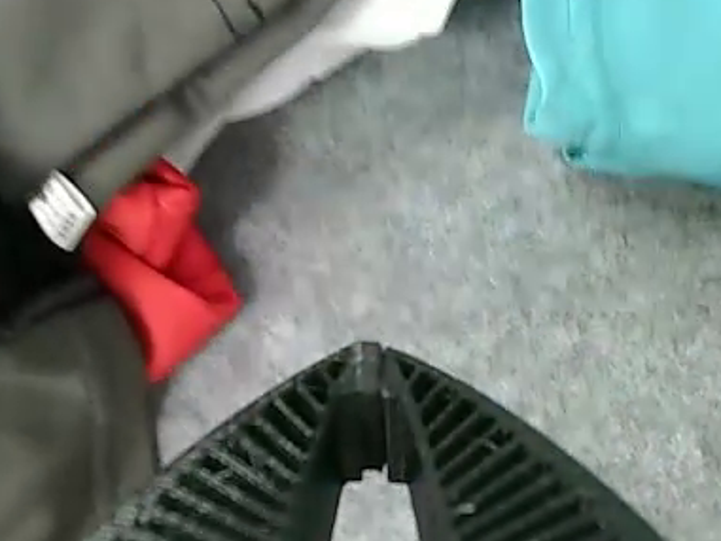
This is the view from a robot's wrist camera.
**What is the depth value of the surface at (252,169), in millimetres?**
~238 mm.

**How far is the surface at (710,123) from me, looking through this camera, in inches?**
~7.0 in.

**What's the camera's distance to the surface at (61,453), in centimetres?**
~21.4 cm.

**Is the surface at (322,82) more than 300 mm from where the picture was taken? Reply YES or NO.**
NO.

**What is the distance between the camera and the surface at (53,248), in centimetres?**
~20.8 cm.

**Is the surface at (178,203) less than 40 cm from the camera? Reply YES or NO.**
YES.

